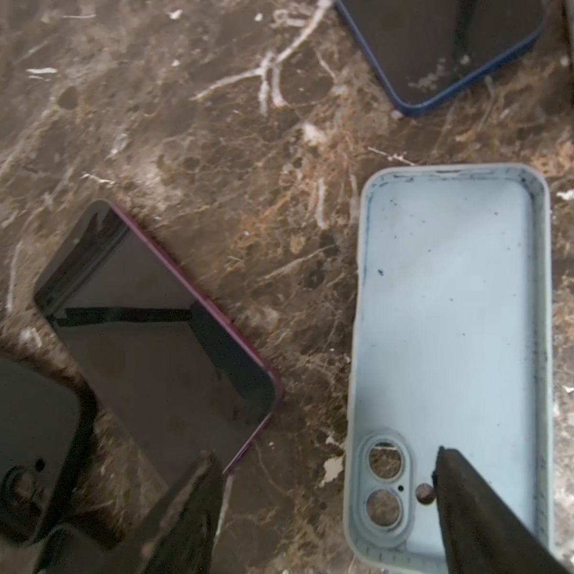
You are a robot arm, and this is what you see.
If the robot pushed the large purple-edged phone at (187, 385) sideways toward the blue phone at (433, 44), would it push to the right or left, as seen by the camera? right
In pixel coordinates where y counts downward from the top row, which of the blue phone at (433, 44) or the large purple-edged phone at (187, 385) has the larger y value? the large purple-edged phone
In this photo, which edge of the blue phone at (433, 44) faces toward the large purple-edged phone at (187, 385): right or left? left
